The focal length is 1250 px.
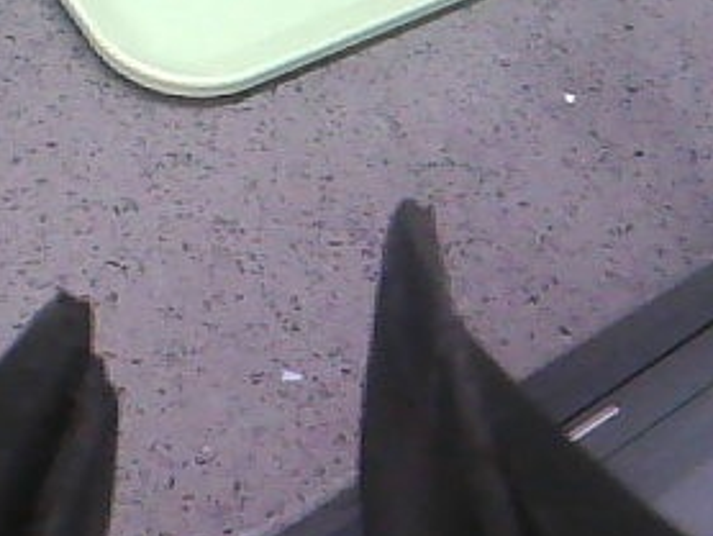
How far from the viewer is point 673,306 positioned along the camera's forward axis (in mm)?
394

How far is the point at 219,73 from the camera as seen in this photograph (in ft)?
1.181

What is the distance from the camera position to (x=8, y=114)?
34.8 centimetres

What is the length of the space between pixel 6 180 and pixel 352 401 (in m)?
0.110

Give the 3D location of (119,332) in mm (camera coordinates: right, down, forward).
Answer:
(-60, 16, 321)

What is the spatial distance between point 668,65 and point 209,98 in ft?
0.504

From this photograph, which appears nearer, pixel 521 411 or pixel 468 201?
pixel 521 411

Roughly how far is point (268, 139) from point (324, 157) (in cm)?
1.7

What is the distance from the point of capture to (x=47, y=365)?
0.105 metres

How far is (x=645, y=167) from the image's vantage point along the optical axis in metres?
0.389

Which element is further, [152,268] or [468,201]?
[468,201]

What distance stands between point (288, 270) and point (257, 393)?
0.122 feet

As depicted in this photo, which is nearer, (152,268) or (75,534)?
(75,534)

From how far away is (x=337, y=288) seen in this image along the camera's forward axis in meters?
0.342

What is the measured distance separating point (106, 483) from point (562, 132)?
285mm

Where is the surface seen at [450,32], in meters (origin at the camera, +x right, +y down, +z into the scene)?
(0.030, -0.076, 0.401)

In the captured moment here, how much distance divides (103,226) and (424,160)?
0.097 meters

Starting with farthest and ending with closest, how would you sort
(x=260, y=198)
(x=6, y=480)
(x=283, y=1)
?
1. (x=283, y=1)
2. (x=260, y=198)
3. (x=6, y=480)

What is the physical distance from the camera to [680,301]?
1.286 ft

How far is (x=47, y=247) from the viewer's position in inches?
12.94

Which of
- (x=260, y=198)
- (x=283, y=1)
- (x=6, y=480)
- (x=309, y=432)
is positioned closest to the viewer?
(x=6, y=480)

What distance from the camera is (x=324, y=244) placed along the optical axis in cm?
34.8

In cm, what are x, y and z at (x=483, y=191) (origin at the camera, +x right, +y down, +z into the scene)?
(3.7, -2.3, 37.1)
